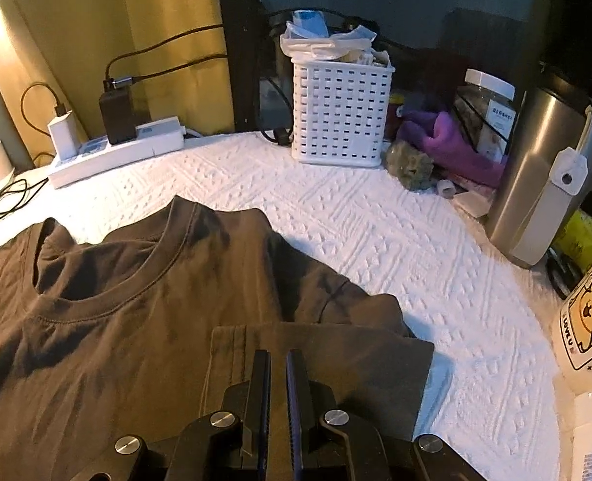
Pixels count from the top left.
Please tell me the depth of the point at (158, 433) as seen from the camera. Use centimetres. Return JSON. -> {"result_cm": 12.2}
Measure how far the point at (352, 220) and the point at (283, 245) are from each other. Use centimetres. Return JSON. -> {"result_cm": 7.3}
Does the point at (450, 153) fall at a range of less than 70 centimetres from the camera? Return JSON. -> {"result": true}
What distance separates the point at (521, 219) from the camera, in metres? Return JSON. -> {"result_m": 0.197}
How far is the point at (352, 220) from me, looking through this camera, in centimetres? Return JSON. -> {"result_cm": 25.7}
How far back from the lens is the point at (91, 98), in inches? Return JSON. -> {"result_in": 12.5}
